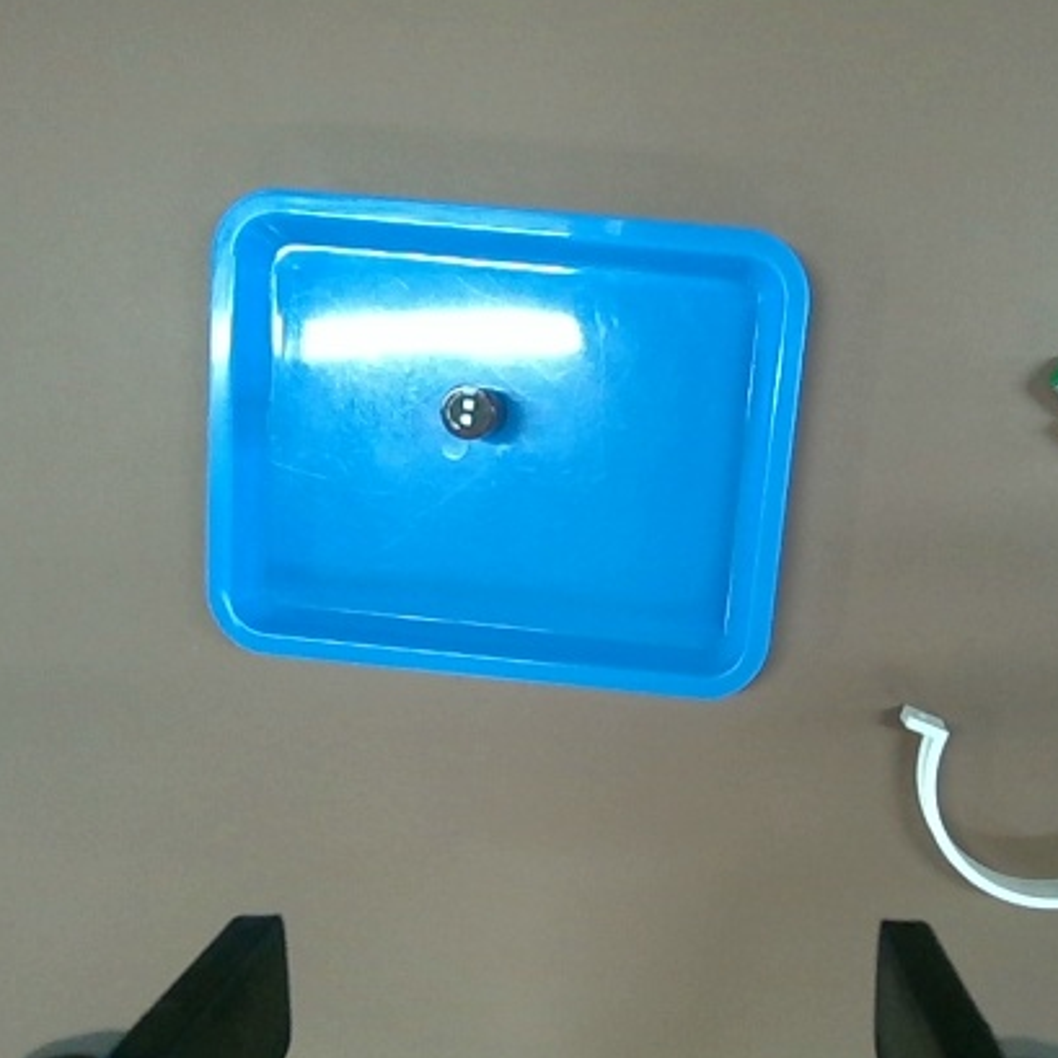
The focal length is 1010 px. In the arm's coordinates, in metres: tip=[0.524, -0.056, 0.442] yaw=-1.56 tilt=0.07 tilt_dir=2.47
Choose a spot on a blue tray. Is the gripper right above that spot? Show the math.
Blue tray: pixel (593, 541)
Going straight down, the gripper lands at: (661, 594)
Offset right in the picture ≈ -0.041 m
Offset up in the picture ≈ 0.032 m
Picture right, in the arm's axes = (cos(yaw), sin(yaw)) = (cos(-1.56), sin(-1.56)) = (0.011, -1.000)
Picture up, in the arm's axes = (-sin(yaw), cos(yaw)) = (1.000, 0.011)
Move = offset right × picture right + offset up × picture up = -0.041 × (0.011, -1.000) + 0.032 × (1.000, 0.011) = (0.032, 0.041) m
Target = tip + move = (0.524, -0.056) + (0.032, 0.041) = (0.556, -0.015) m
Length of the move = √(0.032² + 0.041²) = 0.052 m
Lined up (within 0.02 m)? 0.052 ≥ 0.02, so no
